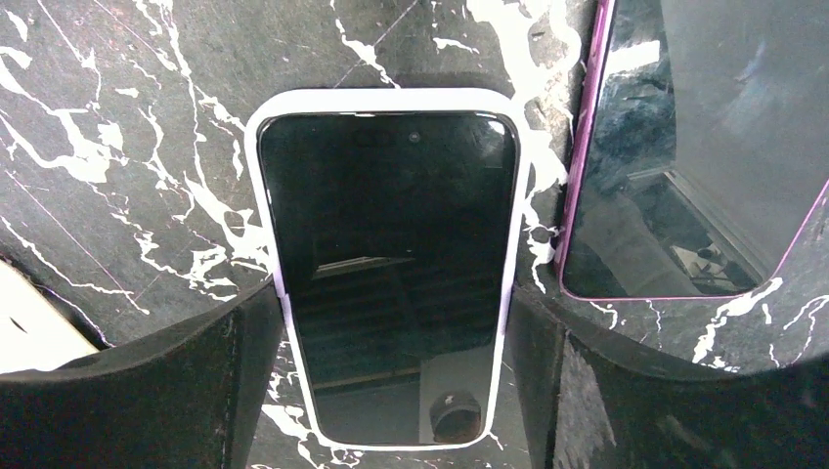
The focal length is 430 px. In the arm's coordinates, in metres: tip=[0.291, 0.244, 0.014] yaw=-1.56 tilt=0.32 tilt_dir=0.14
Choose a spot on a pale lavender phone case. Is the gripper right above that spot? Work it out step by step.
Pale lavender phone case: at (253, 150)
Going straight down, the gripper lands at: (392, 288)
Offset right in the picture ~ -0.035 m
Offset up in the picture ~ 0.053 m
Picture right, in the arm's axes = (cos(yaw), sin(yaw)) = (cos(-1.56), sin(-1.56)) = (0.011, -1.000)
Picture up, in the arm's axes = (-sin(yaw), cos(yaw)) = (1.000, 0.011)
Move = offset right * picture right + offset up * picture up = -0.035 * (0.011, -1.000) + 0.053 * (1.000, 0.011) = (0.053, 0.036) m
Goal = tip + move = (0.291, 0.244) + (0.053, 0.036) = (0.344, 0.280) m
Distance to move = sqrt(0.053**2 + 0.036**2) = 0.064 m
Lined up (within 0.02 m)? 0.064 >= 0.02, so no
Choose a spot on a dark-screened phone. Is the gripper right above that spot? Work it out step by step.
Dark-screened phone: at (391, 264)
Going straight down, the gripper lands at: (392, 288)
Offset right in the picture ~ 0.001 m
Offset up in the picture ~ 0.017 m
Picture right, in the arm's axes = (cos(yaw), sin(yaw)) = (cos(-1.56), sin(-1.56)) = (0.011, -1.000)
Picture up, in the arm's axes = (-sin(yaw), cos(yaw)) = (1.000, 0.011)
Move = offset right * picture right + offset up * picture up = 0.001 * (0.011, -1.000) + 0.017 * (1.000, 0.011) = (0.017, -0.001) m
Goal = tip + move = (0.291, 0.244) + (0.017, -0.001) = (0.308, 0.243) m
Distance to move = sqrt(0.017**2 + (-0.001)**2) = 0.017 m
Lined up (within 0.02 m)? 0.017 < 0.02, so yes
